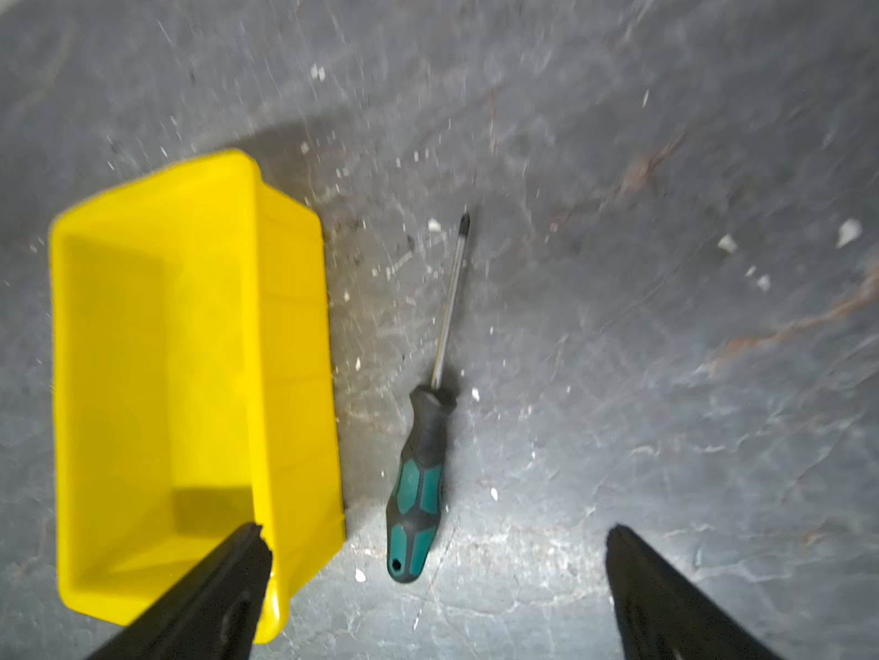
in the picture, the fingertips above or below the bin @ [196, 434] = below
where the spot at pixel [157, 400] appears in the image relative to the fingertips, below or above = above
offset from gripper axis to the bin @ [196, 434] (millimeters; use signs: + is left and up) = 203, -116
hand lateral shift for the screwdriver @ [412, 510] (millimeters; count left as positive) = 20
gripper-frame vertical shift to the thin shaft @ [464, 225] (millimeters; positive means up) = 40
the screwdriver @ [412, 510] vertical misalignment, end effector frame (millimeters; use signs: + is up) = -92
